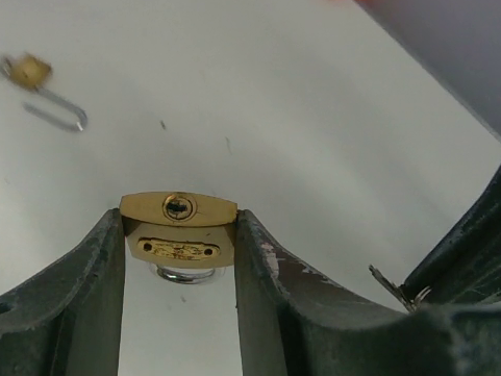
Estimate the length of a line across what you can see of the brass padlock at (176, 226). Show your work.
True size: about 2.5 cm
Edge pixels: (174, 267), (179, 192)
Size in the image = sqrt((179 - 174)^2 + (267 - 192)^2) = 75 px
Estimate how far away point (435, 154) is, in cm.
53.6
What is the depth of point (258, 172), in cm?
43.3
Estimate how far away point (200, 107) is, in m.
0.452
